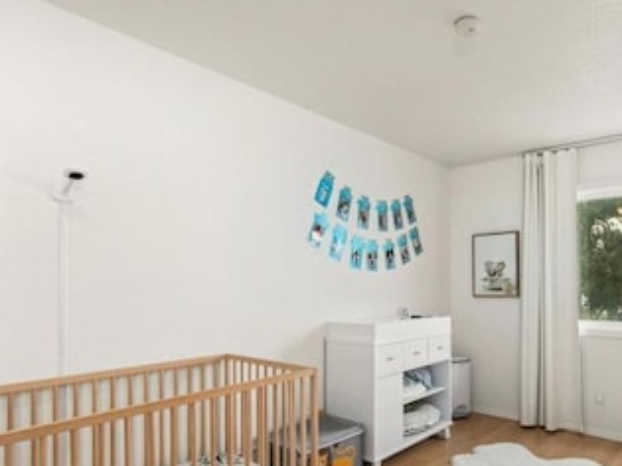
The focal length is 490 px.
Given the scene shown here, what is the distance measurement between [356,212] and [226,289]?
1244 mm

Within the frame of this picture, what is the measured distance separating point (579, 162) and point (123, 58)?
3180 mm

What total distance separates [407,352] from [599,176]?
6.67 feet

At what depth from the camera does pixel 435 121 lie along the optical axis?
3.37 meters

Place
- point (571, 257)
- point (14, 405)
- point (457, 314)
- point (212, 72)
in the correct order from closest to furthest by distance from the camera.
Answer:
point (14, 405) → point (212, 72) → point (571, 257) → point (457, 314)

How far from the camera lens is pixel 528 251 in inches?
149

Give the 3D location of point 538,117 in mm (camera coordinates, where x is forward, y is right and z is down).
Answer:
(3166, 1524, -751)

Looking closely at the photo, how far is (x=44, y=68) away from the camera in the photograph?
7.61ft

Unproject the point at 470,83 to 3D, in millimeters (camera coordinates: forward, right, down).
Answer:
(2740, 912, -809)

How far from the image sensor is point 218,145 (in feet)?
9.43

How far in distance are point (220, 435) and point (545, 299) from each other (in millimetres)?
2630

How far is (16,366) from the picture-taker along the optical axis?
2.08 meters

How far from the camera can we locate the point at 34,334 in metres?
2.14

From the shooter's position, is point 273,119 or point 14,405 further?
point 273,119

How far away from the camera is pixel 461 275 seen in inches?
172

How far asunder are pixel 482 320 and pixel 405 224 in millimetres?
1142

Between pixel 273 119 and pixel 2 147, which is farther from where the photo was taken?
pixel 273 119

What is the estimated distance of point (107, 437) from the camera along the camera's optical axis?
86.9 inches

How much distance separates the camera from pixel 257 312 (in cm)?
293

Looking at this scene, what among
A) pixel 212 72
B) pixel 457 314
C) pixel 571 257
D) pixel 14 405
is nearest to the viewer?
pixel 14 405

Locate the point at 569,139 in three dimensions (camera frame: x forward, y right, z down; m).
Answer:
(3.58, 1.99, -0.70)

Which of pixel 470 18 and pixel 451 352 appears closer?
pixel 470 18

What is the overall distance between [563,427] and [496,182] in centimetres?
215
